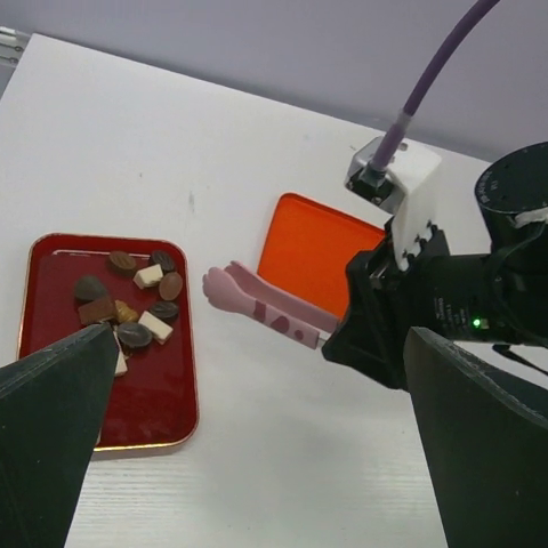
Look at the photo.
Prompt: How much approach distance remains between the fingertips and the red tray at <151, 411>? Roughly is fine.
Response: 12cm

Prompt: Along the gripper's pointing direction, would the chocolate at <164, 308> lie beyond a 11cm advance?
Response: yes

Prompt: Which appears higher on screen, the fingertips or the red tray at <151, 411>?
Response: the fingertips

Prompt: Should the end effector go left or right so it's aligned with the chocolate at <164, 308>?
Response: left

